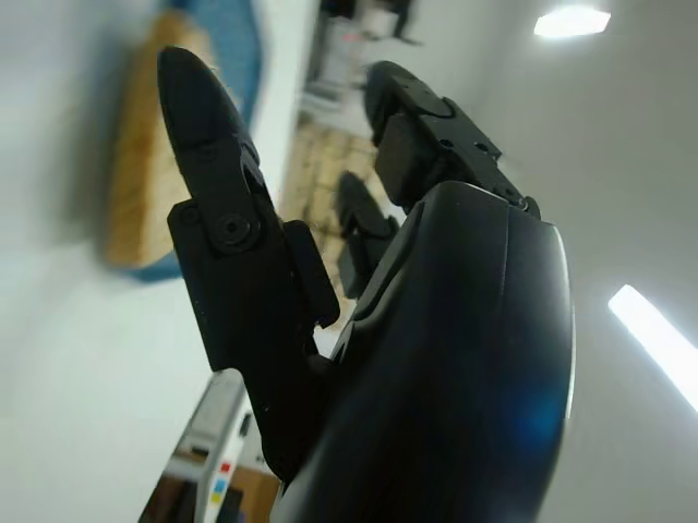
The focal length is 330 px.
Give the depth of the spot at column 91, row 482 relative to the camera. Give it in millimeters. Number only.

248

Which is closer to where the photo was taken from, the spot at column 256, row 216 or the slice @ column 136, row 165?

spot at column 256, row 216

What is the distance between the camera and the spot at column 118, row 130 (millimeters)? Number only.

169

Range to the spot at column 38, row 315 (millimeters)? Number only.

154

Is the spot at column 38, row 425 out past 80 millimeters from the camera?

yep

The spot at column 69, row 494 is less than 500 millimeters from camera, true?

yep

